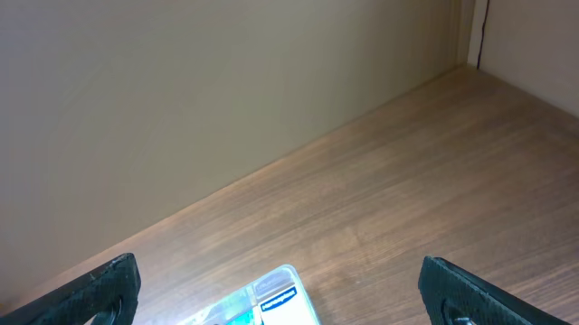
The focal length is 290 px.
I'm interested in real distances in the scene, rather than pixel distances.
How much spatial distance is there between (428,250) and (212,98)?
0.523m

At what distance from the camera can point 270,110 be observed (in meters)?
0.707

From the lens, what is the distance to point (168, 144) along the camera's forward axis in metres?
0.687

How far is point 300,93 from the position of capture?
70.1 cm

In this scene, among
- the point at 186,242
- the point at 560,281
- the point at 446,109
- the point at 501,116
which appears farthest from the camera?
the point at 186,242

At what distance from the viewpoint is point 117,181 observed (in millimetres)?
711

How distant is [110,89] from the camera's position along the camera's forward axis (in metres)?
0.565

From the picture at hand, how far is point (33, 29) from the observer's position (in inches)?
18.36

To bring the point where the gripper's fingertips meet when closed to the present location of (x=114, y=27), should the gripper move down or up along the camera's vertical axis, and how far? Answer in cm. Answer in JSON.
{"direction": "up", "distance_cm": 26.5}

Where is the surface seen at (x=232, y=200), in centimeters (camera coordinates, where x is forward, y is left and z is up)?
(78.7, 14.4, -10.6)

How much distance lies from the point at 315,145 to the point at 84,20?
555 mm

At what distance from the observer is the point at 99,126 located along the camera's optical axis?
1.989 ft

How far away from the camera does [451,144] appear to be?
63.4cm

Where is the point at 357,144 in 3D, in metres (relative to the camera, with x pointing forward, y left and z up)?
(0.742, -0.179, 0.042)

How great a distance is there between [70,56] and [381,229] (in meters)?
0.649

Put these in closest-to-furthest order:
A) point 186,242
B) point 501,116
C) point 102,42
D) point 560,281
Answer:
point 560,281 < point 102,42 < point 501,116 < point 186,242

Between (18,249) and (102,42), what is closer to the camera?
(102,42)

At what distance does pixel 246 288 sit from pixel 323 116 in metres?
0.455

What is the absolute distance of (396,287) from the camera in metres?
0.495

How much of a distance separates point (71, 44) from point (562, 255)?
2.802 ft

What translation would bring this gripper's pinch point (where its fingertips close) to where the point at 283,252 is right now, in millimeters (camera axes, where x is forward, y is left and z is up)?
(531, 7, -159)

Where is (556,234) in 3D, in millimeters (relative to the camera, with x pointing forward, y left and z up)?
(456, -423, -114)

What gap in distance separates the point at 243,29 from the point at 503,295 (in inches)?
23.21

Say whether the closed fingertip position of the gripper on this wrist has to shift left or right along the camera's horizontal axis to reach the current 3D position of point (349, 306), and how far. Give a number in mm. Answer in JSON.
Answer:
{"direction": "right", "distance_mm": 109}

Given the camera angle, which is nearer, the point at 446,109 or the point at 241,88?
the point at 241,88

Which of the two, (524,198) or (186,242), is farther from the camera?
(186,242)

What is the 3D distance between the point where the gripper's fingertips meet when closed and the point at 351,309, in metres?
0.475
